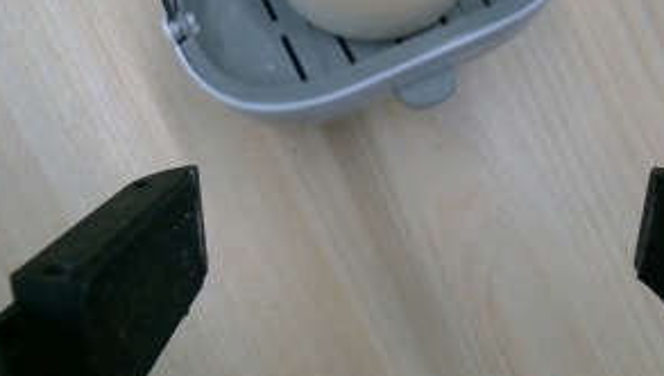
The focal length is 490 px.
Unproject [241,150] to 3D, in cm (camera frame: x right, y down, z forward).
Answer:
(-3.6, -1.5, 20.1)

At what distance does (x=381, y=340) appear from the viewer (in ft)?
0.687

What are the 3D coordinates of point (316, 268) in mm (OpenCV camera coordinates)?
(-6, 33, 206)

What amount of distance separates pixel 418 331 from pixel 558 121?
0.110 m

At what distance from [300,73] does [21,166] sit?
0.367 ft

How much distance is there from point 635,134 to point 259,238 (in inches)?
6.78

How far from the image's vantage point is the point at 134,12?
0.195 metres

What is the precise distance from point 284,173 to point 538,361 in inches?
5.43

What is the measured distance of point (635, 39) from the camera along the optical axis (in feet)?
0.679

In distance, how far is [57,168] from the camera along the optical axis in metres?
0.198

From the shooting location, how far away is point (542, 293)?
212 mm

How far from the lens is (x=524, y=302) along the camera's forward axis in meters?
0.212

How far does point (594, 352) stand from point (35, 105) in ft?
0.834

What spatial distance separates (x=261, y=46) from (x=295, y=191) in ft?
0.193

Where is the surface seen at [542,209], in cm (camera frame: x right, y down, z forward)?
(9.3, 0.9, 21.0)

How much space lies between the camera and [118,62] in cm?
19.6

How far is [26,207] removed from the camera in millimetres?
198

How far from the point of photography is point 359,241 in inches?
8.11
